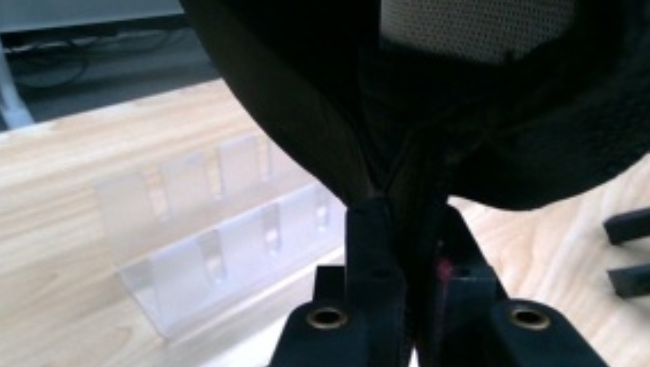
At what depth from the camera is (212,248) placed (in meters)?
0.267

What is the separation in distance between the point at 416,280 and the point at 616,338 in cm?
29.8

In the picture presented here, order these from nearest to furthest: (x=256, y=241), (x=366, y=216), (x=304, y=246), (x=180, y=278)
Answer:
(x=366, y=216) → (x=180, y=278) → (x=256, y=241) → (x=304, y=246)

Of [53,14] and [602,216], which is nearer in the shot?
[602,216]

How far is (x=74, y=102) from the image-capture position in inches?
66.39

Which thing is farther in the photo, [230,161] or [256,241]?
[230,161]

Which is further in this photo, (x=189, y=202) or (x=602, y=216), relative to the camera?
(x=602, y=216)

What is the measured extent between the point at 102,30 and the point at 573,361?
2234 millimetres

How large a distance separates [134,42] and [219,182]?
196.8cm

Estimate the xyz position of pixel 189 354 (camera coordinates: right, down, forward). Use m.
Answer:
(-0.075, 0.096, 0.275)

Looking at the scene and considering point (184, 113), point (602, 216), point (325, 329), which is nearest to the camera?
point (325, 329)

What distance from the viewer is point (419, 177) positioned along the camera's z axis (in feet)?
0.273

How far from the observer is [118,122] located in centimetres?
44.8

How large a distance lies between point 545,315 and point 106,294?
287 millimetres

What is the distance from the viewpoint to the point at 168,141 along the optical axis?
43.4 cm

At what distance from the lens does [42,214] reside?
34.9 centimetres

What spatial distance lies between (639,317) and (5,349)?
1.296ft

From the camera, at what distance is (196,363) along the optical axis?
27.1cm

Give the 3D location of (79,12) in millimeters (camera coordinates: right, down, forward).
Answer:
(-759, -528, 1603)

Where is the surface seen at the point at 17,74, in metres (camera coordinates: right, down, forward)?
(-1.054, -0.372, 1.774)

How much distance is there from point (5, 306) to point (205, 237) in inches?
5.15

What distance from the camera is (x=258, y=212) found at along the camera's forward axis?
0.278 meters

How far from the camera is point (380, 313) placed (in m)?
0.078
